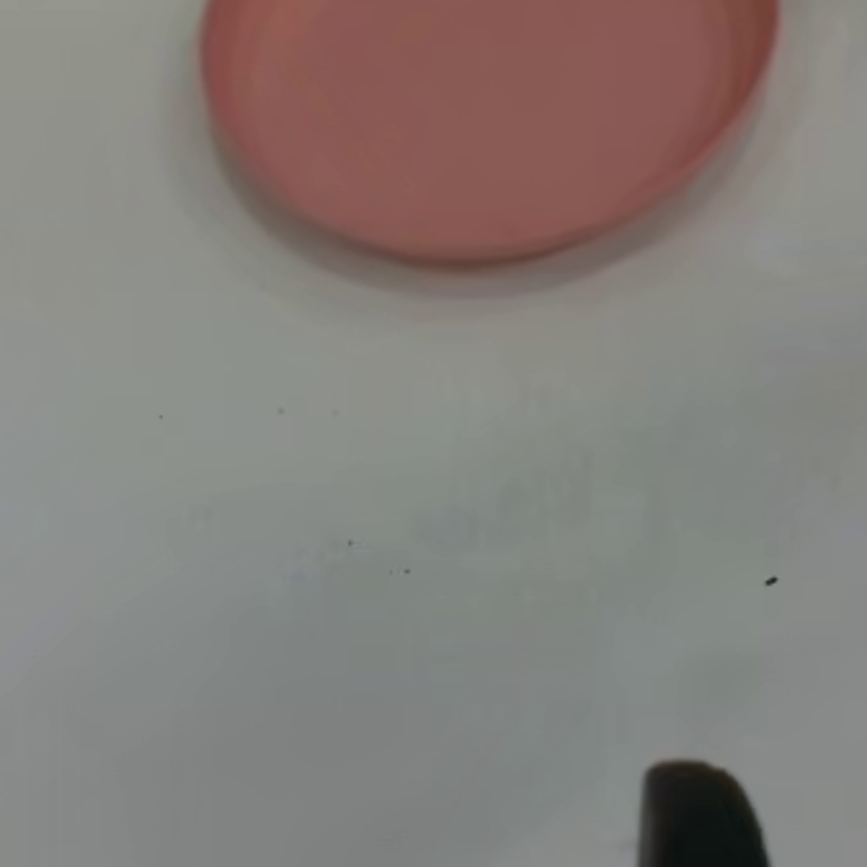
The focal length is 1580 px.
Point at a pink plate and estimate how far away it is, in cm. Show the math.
Position in the image: (463, 70)
Edges: (205, 70), (765, 70)
Size in the image = 765 - 205 = 560 px
True size ≈ 19.3 cm
Distance from the camera = focal length · true size / size in the image = 1580 · 19.3 / 560 = 54.5 cm
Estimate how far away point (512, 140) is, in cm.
54.2
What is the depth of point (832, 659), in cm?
44.7
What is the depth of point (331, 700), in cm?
45.7
